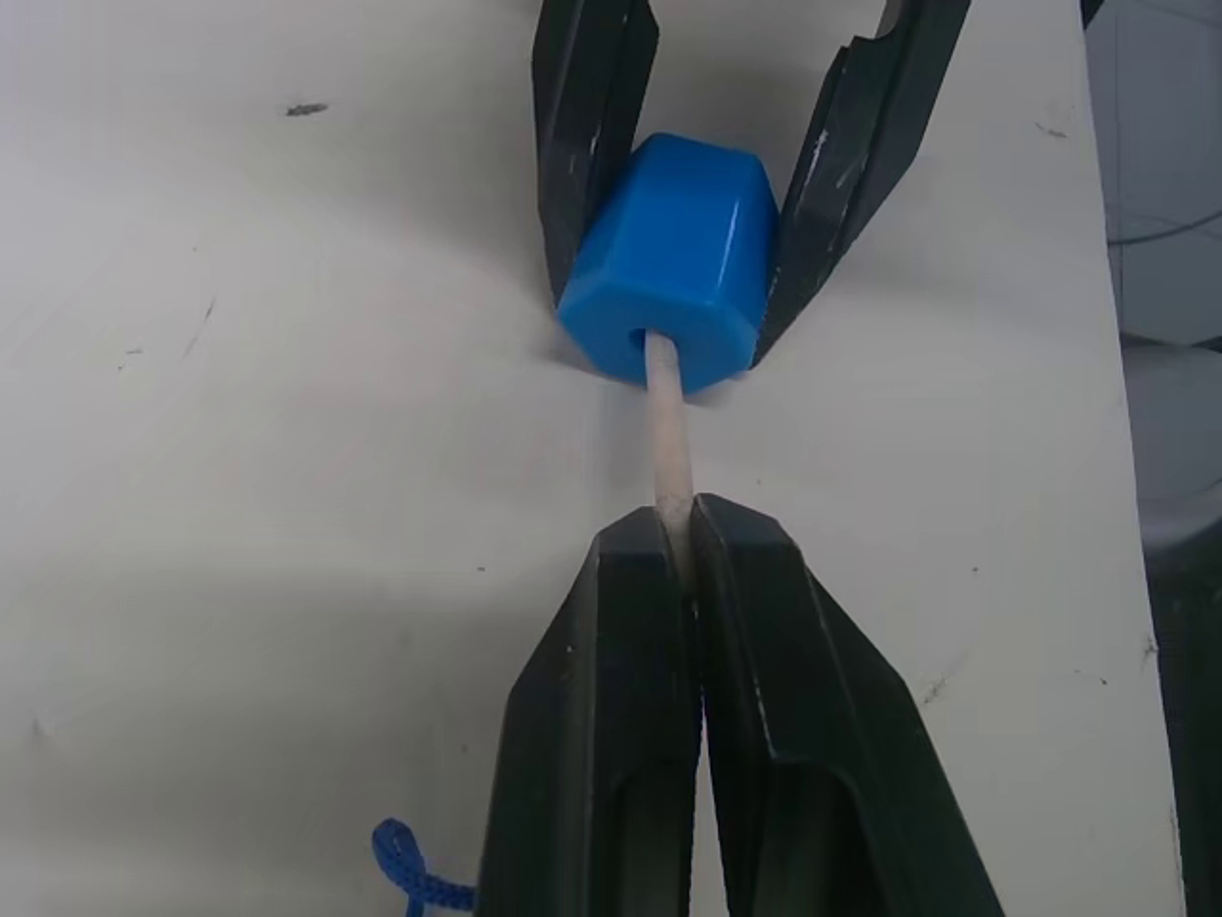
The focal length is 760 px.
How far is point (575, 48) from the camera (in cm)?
11.0
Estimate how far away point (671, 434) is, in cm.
10.7
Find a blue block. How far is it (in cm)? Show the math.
Position in the image: (673, 258)
Endpoints: (585, 239), (765, 288)
Size in the image = √((765 - 585)² + (288 - 239)²) = 187 px
Physical size ≈ 2.9 cm
Depth = focal length × physical size / size in the image = 760 × 2.9 / 187 = 11.8 cm
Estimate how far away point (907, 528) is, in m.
0.124
